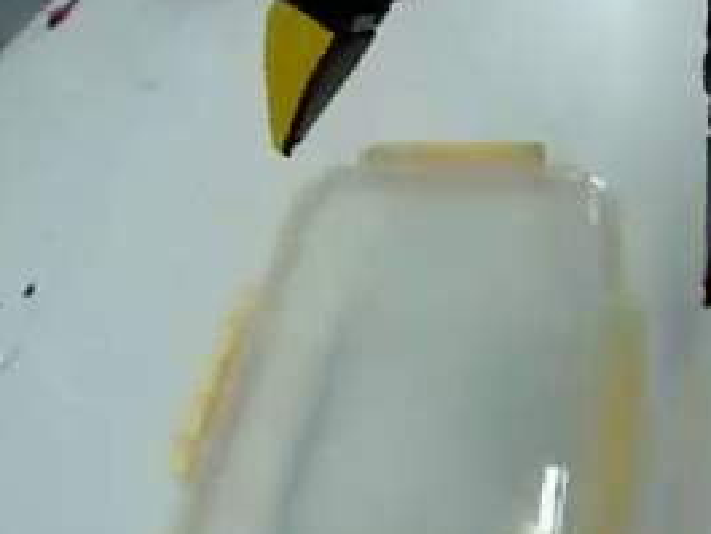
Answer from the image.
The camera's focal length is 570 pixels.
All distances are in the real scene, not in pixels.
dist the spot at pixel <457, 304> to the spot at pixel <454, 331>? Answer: roughly 1.3 centimetres
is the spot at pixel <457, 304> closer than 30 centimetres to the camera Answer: yep
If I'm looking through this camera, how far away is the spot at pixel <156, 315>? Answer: roughly 27.9 centimetres
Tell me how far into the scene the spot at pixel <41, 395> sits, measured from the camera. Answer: roughly 27.4 centimetres
